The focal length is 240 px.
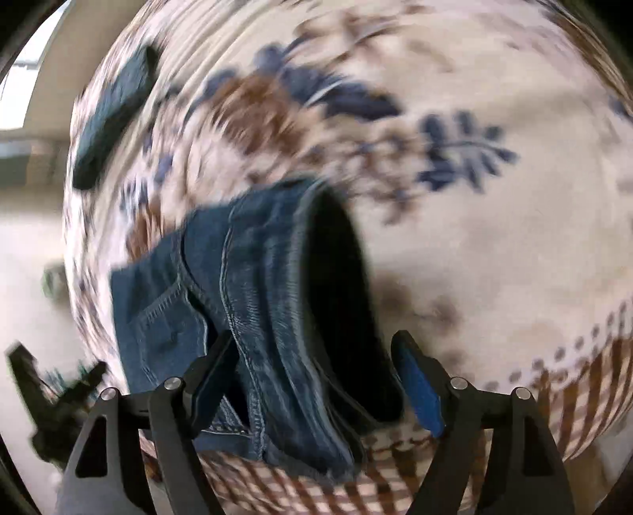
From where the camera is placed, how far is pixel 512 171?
0.346ft
